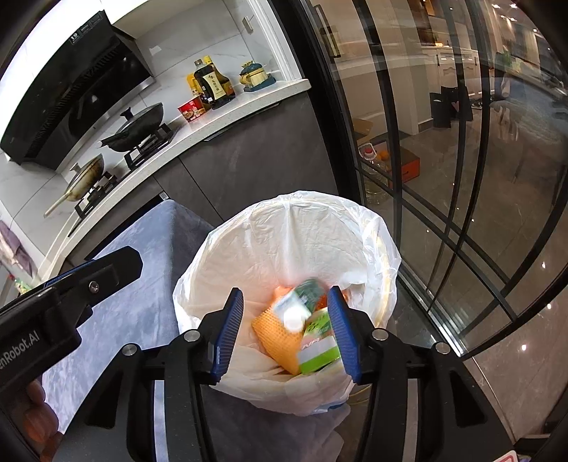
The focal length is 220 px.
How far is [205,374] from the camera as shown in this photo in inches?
2.44

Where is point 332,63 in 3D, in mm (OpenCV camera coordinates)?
(142, -532, 499)

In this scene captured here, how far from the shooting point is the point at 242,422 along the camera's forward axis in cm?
20.3

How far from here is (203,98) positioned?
0.917 meters

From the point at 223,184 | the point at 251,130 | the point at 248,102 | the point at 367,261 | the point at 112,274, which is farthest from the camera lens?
the point at 223,184

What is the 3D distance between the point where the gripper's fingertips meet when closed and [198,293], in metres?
0.177

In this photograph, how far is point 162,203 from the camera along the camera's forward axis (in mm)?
483

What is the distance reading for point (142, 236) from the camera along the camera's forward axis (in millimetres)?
408

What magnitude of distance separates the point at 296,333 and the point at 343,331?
0.223 m

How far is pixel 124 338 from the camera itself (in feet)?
0.774

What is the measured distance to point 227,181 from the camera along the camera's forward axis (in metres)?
0.783

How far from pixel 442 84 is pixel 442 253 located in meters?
0.450

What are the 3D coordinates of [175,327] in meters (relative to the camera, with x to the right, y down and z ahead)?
(-0.137, 0.110, 0.234)

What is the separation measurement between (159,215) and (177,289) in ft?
0.896

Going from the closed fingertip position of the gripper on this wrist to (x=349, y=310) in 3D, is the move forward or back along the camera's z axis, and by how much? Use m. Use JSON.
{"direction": "back", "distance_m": 0.035}

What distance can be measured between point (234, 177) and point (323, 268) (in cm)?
55.4

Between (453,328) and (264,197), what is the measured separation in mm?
924

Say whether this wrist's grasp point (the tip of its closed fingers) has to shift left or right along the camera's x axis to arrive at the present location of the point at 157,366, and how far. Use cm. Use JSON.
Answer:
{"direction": "left", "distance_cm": 4.9}

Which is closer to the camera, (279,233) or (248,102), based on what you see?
(279,233)

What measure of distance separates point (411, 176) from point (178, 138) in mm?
770

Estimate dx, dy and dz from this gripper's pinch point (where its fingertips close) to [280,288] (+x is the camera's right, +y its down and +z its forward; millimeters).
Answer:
(-11, 55, 272)

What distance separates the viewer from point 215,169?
29.08 inches

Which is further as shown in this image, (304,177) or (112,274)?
(304,177)

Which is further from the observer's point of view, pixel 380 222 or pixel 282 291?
pixel 282 291

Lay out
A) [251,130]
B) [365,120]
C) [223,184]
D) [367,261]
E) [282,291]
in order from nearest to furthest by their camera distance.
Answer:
[367,261] → [282,291] → [365,120] → [251,130] → [223,184]

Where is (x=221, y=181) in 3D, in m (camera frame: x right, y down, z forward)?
(-0.237, -0.212, 0.777)

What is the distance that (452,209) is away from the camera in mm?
410
